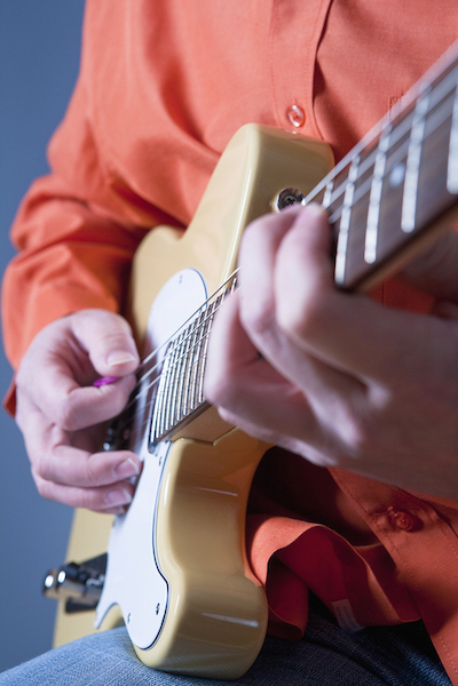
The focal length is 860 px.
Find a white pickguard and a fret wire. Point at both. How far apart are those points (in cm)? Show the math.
White pickguard: at (140, 516), depth ≈ 47.3 cm
Fret wire: at (413, 165), depth ≈ 28.3 cm
Gap across the image ≈ 18.9 cm
Depth gap = 47.3 − 28.3 = 19.0 cm
Total distance = √(gap across the image² + depth gap²) = √(18.9² + 19.0²) = 26.8 cm
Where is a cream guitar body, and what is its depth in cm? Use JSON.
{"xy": [202, 454], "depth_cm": 44.8}
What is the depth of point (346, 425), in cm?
30.7
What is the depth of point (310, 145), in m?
0.451
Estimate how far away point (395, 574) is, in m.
0.429
